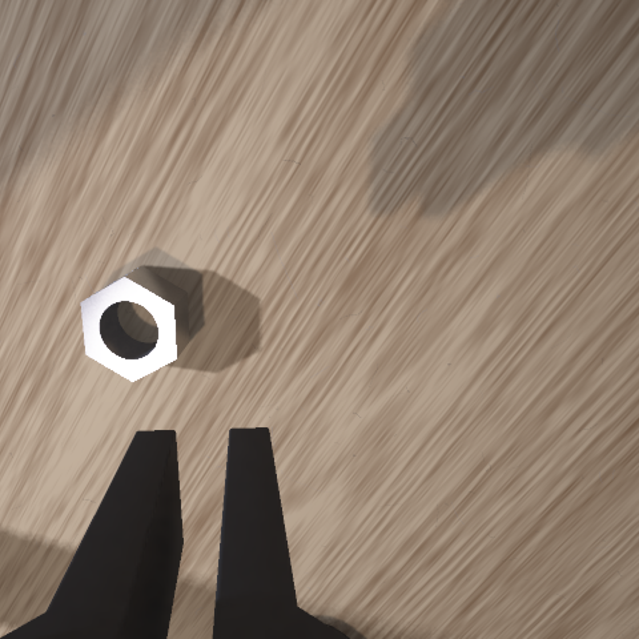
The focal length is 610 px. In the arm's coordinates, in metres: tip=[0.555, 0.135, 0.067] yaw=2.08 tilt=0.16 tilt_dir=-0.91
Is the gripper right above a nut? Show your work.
Nut: at (117, 341)
Where the gripper would land: (279, 309)
Error right in the image ≈ -0.056 m
Error up in the image ≈ -0.010 m
Image right, in the arm's axes = (cos(yaw), sin(yaw)) = (cos(2.08), sin(2.08)) = (-0.487, 0.873)
Image up, in the arm's axes = (-sin(yaw), cos(yaw)) = (-0.873, -0.487)
Move = error right × image right + error up × image up = -0.056 × (-0.487, 0.873) + (-0.010) × (-0.873, -0.487) = (0.036, -0.044) m
Target = tip + move = (0.555, 0.135) + (0.036, -0.044) = (0.591, 0.091) m
Distance to move = √(0.036² + (-0.044)²) = 0.057 m
Lined up (within 0.02 m)? 0.057 ≥ 0.02, so no
